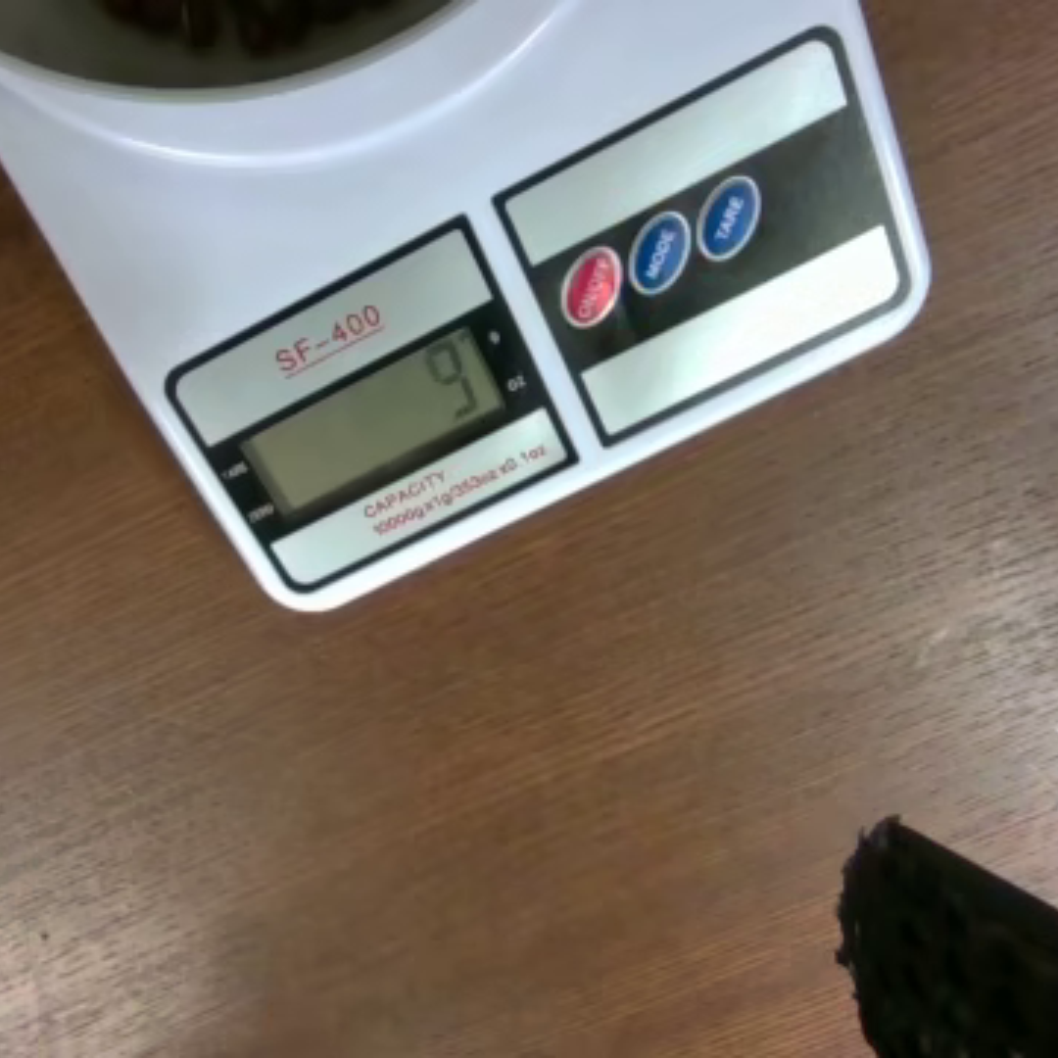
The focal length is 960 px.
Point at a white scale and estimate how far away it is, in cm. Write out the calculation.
Pixel: (462, 260)
Edges: (86, 305), (918, 305)
Apparent size = 918 − 86 = 832 px
Actual size ≈ 16.6 cm
Distance = focal length × actual size ÷ apparent size = 960 × 16.6 ÷ 832 = 19.2 cm
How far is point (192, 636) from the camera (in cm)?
23.0
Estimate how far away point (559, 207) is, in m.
0.182
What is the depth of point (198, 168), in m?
0.176
